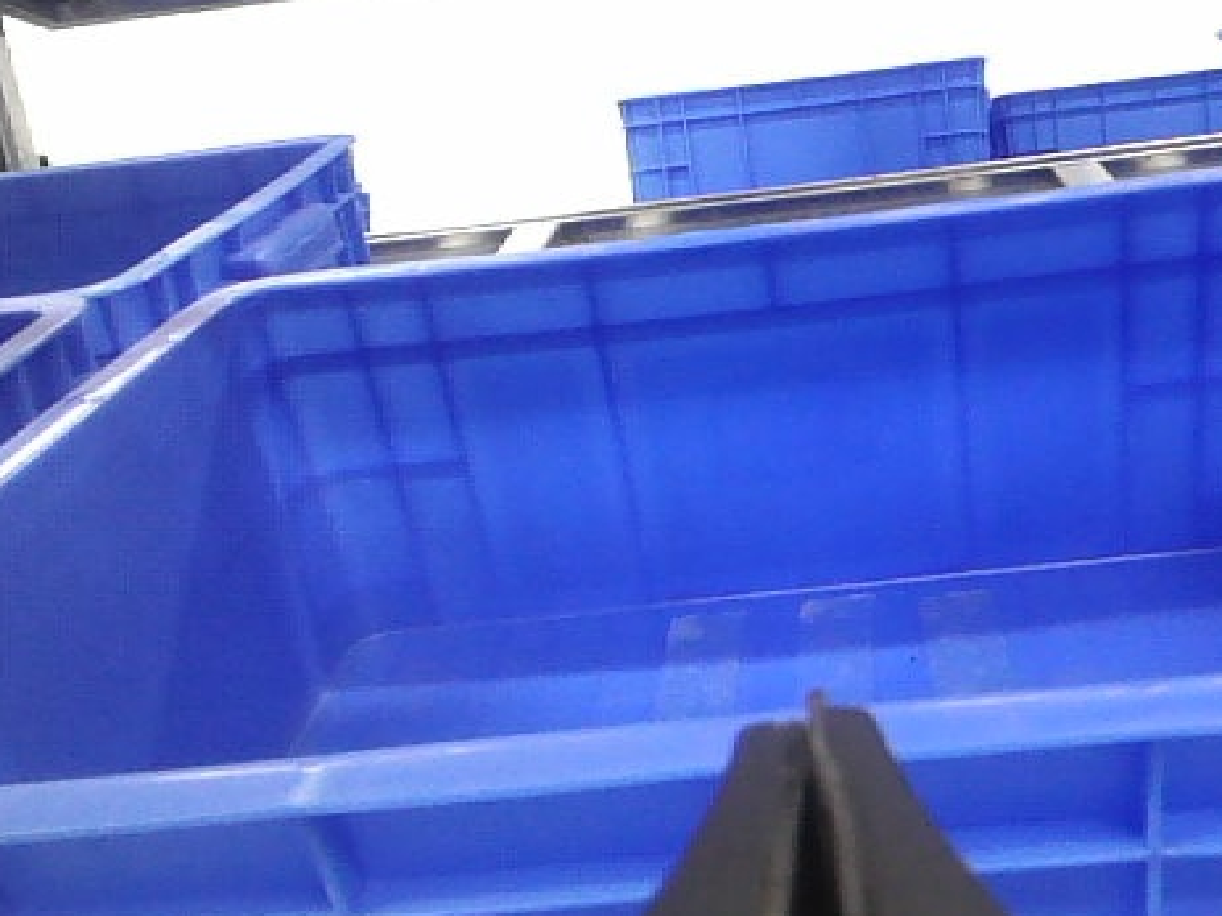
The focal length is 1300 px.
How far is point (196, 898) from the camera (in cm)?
22.6
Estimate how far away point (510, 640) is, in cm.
54.8
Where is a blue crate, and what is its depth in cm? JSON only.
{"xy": [911, 117], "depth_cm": 155.2}
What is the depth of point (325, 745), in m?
0.499
